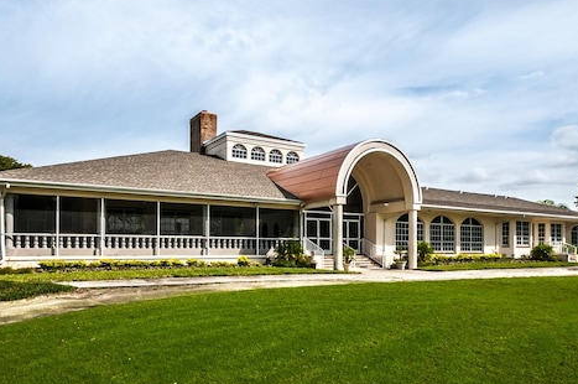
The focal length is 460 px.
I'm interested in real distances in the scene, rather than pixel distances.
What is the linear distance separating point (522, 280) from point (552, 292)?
3702mm

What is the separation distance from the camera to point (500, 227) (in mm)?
33738

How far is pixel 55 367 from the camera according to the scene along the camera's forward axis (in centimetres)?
545

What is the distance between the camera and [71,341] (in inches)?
256

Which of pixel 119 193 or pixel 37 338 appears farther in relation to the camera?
pixel 119 193

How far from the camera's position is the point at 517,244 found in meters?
34.2

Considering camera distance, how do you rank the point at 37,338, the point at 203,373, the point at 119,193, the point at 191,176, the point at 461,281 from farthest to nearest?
1. the point at 191,176
2. the point at 119,193
3. the point at 461,281
4. the point at 37,338
5. the point at 203,373

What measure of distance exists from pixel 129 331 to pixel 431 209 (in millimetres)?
24389

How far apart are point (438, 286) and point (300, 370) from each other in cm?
912

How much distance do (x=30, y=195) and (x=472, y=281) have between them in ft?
55.6

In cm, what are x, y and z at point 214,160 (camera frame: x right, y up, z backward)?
(-460, 194, -2820)

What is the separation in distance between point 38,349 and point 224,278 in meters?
9.89

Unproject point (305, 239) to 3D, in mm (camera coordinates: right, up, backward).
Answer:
(784, -2447, -23704)

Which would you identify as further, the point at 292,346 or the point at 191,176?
the point at 191,176

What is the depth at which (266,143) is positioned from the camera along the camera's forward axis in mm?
31276

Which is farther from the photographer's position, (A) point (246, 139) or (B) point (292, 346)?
(A) point (246, 139)

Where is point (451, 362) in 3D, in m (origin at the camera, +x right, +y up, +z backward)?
(2.15, -2.27, -6.30)

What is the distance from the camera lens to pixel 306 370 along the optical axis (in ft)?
18.9

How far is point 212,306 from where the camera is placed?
9.23 meters

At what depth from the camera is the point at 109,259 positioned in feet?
60.2

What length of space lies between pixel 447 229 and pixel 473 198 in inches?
303

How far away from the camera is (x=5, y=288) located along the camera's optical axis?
37.1 ft

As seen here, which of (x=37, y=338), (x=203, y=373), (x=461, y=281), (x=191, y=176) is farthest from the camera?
(x=191, y=176)
